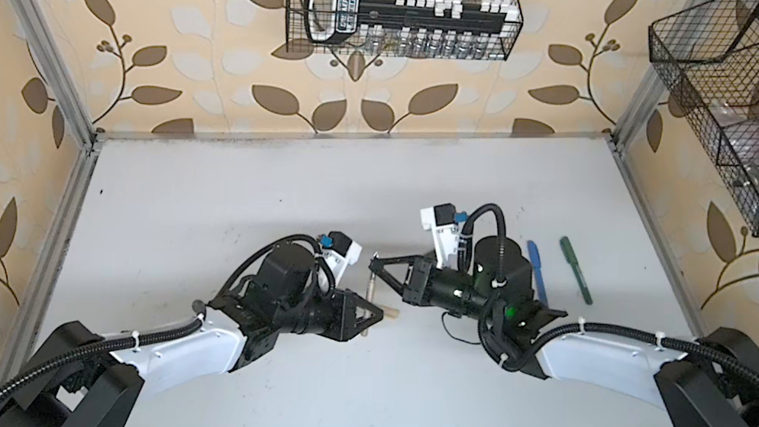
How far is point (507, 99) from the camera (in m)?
1.187
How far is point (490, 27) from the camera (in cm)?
85.1
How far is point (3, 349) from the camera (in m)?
0.974
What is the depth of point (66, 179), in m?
1.212
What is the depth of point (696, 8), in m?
0.834
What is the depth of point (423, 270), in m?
0.746
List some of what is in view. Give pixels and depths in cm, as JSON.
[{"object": "green pen", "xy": [565, 243], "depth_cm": 104.6}, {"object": "black socket holder tool", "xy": [334, 9], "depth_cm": 85.0}]
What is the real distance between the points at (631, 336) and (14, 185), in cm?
98.0
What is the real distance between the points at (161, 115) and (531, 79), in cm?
78.2
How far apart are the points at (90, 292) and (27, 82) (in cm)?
41.3
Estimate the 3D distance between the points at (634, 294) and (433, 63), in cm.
56.1
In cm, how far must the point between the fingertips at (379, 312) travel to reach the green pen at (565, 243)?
43.2
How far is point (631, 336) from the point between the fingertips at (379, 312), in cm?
36.3
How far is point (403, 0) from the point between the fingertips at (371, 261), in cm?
39.0
